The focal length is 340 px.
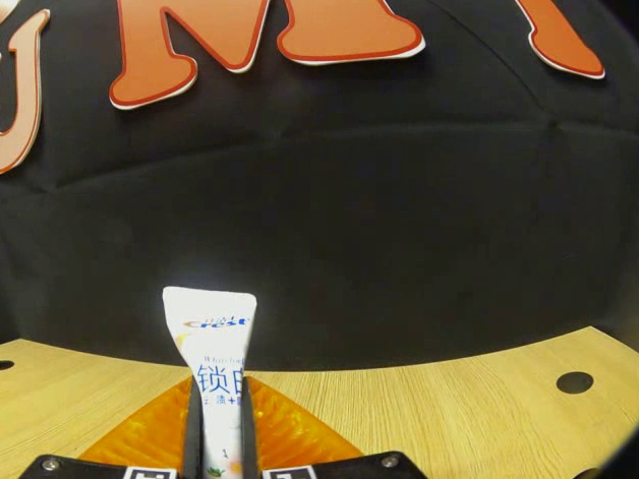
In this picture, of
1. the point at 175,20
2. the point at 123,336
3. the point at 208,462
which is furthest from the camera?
the point at 123,336

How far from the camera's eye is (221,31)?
1.037 ft

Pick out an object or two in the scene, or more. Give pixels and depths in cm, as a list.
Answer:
- toothpaste (213, 357): 13.1 cm

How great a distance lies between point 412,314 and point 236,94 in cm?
35.5

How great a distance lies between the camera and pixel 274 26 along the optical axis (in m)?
0.32

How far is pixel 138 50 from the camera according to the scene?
12.88 inches

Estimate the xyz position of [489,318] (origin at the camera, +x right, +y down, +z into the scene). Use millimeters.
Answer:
(234, 105, 392)

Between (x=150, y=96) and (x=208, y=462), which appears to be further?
(x=150, y=96)

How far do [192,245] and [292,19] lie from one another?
1.118 ft

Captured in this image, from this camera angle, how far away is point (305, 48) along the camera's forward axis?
32.0cm

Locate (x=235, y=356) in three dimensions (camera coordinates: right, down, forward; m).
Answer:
(-0.034, 0.057, 0.133)

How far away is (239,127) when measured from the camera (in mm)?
353

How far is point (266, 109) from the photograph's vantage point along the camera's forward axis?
34.5 centimetres

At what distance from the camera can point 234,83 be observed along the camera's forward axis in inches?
13.37

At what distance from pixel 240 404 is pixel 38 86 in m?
0.58

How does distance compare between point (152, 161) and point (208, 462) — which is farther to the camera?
point (152, 161)

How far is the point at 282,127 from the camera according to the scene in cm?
35.1

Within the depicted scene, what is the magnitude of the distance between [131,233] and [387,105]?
36.8cm
